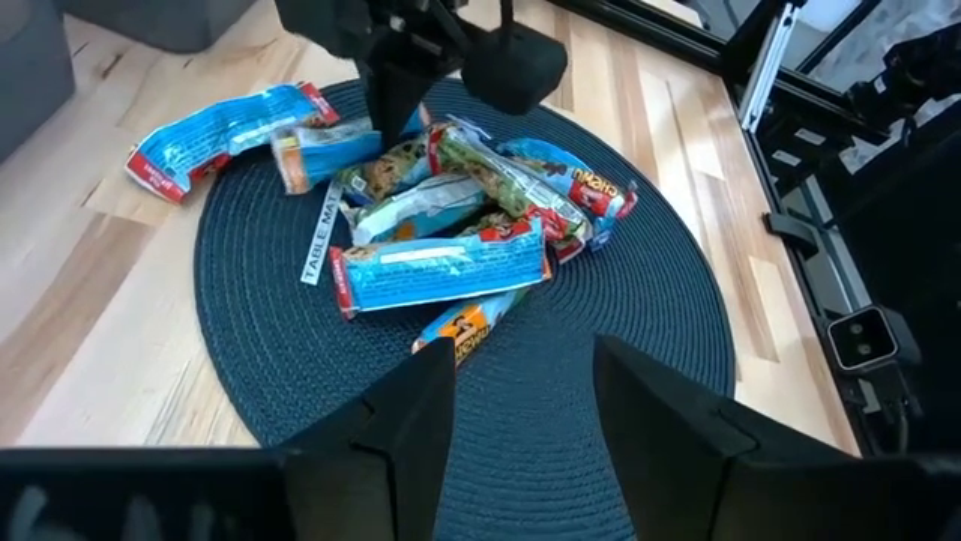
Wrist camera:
What's the approach-axis offset to the grey bin seen at (35, 51) from the fingertips? Reply in plain English.
=> Around 7.1 inches to go.
vertical distance from gripper axis to the grey bin seen at (35, 51) (tool frame)? Reply in plain English.
=> About 3.1 inches up.
is the thin white strip seen at (335, 190) on the gripper's right side
Write 1 for yes and 0 for no.
=> 0
Tell me the sideways distance I'd have to cover to line up with the grey bin seen at (35, 51). Reply in plain English.
=> Around 9.7 inches left.
From the fingertips, how far forward (along the gripper axis) is the thin white strip seen at (335, 190)? Reply in plain English.
=> I'd say 8.6 inches.
